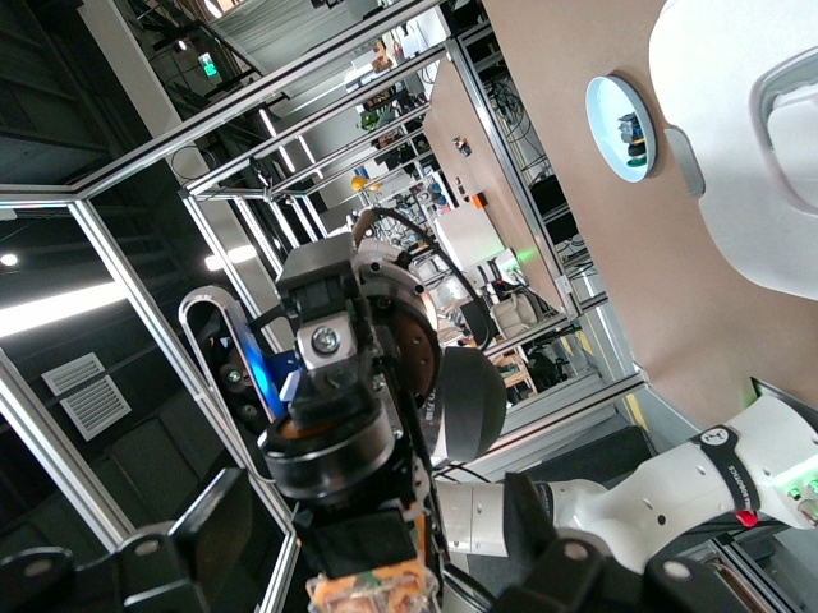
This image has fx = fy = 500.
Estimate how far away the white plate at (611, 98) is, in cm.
80.5
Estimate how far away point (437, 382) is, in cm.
42.5
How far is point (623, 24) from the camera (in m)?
0.683
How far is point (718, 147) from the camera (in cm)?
36.2
